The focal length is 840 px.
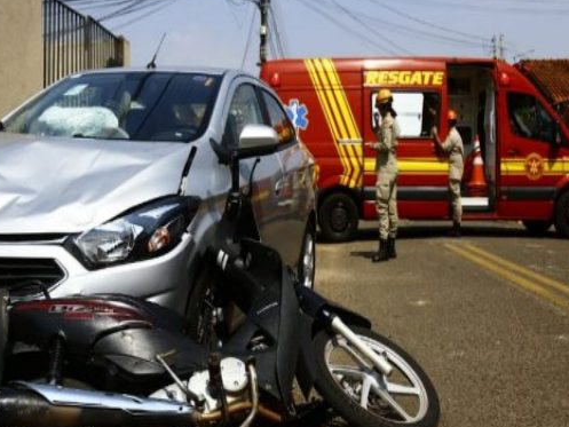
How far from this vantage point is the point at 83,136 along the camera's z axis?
4.33 metres

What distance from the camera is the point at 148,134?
4.34m

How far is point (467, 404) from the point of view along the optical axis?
170 inches

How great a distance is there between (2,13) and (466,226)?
10.2 m

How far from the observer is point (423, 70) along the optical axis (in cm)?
1251

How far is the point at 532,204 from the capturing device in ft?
42.5

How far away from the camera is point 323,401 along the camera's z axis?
3.63m

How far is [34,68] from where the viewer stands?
8952 millimetres

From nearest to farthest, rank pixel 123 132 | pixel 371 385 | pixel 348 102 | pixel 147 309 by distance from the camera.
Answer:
1. pixel 147 309
2. pixel 371 385
3. pixel 123 132
4. pixel 348 102

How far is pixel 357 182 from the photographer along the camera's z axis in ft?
40.7

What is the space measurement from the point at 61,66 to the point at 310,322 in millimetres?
7162

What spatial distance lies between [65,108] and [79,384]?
7.30 feet

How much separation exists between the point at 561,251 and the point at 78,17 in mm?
6972

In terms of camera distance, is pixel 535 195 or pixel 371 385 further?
pixel 535 195

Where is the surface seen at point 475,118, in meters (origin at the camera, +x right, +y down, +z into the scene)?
(3.19, -1.59, 14.07)

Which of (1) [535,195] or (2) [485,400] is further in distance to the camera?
(1) [535,195]

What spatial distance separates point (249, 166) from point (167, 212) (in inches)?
53.3

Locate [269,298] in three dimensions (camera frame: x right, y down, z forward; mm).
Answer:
(-63, 355, 3505)

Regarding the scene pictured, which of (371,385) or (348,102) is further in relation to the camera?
(348,102)

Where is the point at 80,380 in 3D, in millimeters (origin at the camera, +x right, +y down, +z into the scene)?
(-745, 611, 3031)

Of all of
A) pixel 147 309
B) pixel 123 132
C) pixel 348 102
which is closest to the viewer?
pixel 147 309

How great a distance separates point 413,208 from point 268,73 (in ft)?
9.81

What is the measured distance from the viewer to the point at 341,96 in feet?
40.6
